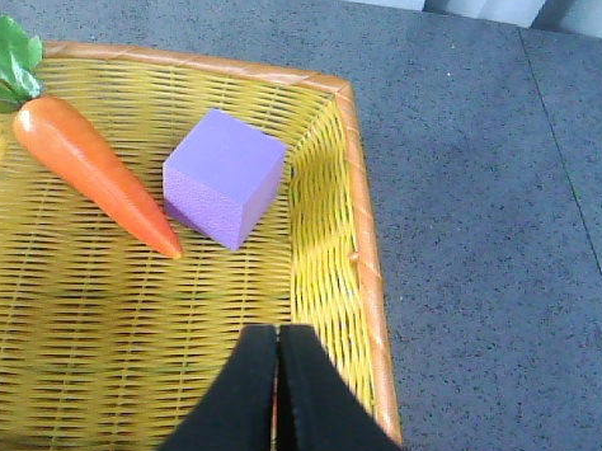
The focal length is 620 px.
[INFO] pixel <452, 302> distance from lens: 462mm.
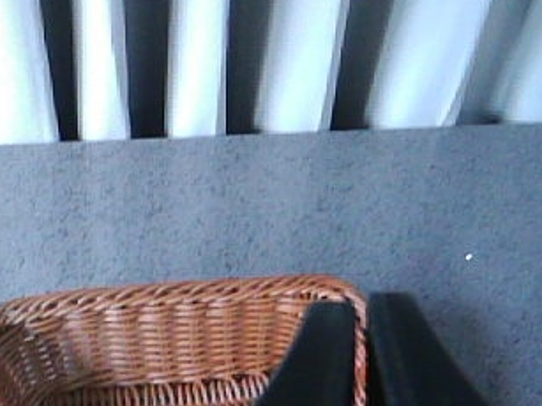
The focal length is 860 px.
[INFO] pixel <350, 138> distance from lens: 779mm.
